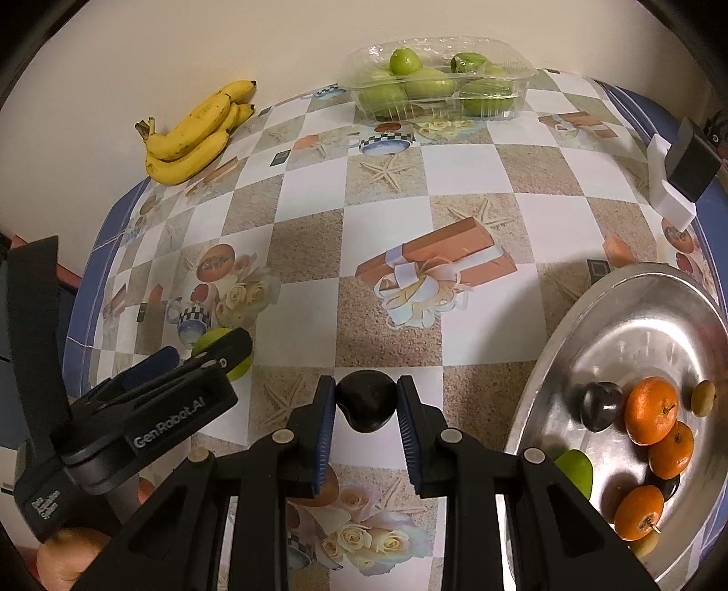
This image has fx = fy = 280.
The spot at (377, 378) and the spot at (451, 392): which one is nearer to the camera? spot at (377, 378)
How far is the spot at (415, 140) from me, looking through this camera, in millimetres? 211
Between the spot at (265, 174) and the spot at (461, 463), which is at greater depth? spot at (265, 174)
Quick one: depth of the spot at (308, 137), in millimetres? 256
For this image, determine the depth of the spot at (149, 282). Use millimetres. 267
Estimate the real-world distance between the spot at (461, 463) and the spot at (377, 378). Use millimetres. 56
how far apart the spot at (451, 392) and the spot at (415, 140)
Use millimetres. 208
